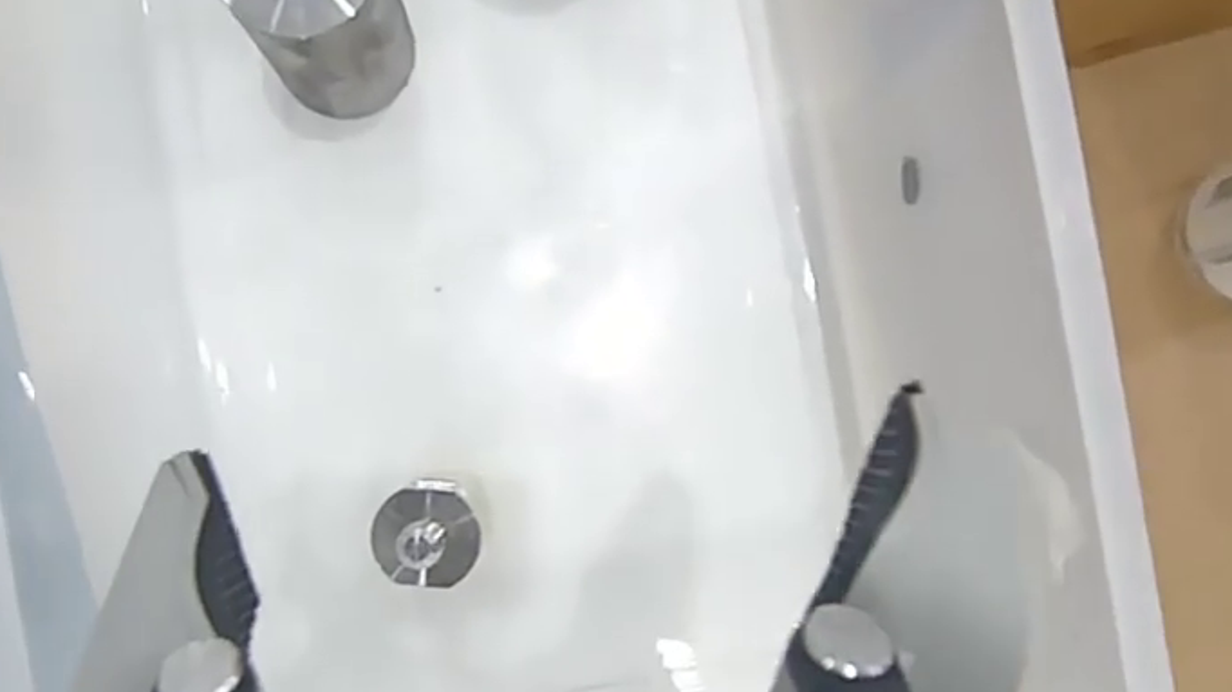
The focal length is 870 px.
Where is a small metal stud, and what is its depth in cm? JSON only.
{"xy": [425, 537], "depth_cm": 19.6}
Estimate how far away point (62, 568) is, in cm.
15.0
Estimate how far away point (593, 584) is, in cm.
23.6
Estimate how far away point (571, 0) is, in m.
0.233
